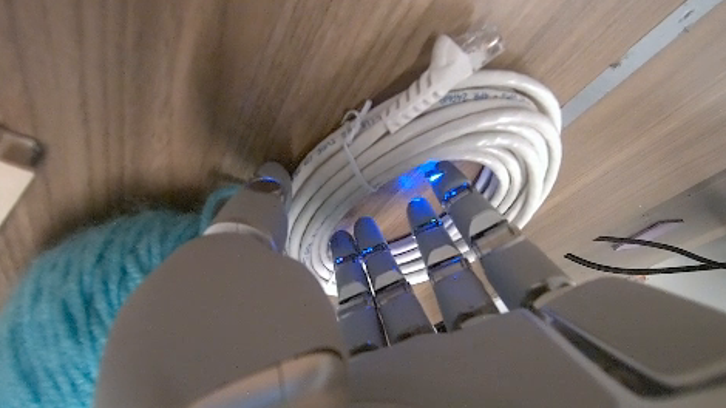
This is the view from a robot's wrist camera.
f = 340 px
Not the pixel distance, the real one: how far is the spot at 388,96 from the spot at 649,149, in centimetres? 22.2 cm
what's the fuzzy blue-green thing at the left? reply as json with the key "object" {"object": "yarn"}
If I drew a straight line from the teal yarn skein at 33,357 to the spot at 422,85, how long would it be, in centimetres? 14.5 cm
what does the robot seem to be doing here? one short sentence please it seems to be grasping a coiled white cable.
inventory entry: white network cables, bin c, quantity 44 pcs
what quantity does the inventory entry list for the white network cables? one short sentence the entry lists 44 pcs.
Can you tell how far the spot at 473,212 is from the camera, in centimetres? 11.9 cm
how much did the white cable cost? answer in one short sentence i can't tell the cable's price from the photo.
